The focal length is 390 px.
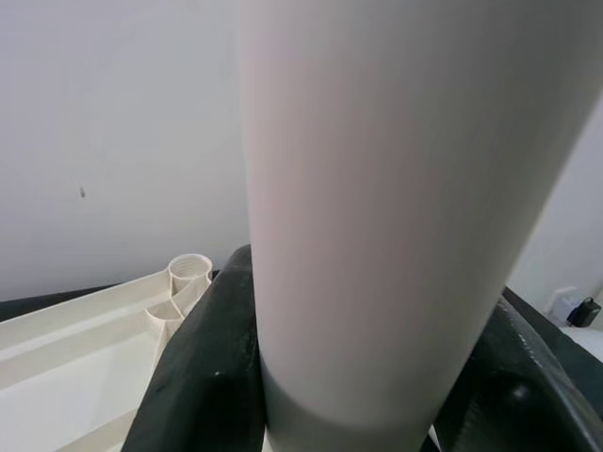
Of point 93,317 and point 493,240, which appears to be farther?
point 93,317

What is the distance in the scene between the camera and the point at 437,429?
0.224 feet

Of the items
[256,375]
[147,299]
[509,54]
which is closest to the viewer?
[509,54]

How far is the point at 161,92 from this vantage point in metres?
0.40

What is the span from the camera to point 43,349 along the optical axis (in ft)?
1.19

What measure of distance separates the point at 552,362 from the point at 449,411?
0.061ft

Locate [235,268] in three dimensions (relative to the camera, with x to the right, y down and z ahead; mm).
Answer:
(-14, 9, 76)

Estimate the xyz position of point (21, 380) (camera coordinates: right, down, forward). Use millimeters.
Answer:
(-263, 144, 349)

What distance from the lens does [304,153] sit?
47 millimetres

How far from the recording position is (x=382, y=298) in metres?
0.05

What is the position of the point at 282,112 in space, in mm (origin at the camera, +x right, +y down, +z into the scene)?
(-3, -14, 46)

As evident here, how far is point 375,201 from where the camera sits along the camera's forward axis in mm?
47

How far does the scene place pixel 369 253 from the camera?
0.05 m

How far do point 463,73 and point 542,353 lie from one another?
0.05 m

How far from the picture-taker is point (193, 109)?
1.393 feet

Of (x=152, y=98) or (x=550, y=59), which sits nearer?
(x=550, y=59)

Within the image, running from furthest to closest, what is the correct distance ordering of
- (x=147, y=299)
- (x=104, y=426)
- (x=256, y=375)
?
(x=147, y=299) → (x=104, y=426) → (x=256, y=375)

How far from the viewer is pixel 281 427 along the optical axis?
65 mm

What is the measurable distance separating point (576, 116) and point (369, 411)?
0.05m

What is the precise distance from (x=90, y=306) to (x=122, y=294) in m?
0.03

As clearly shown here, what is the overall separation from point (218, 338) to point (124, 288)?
425 millimetres

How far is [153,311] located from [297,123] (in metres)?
0.44

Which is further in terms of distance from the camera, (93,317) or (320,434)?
(93,317)
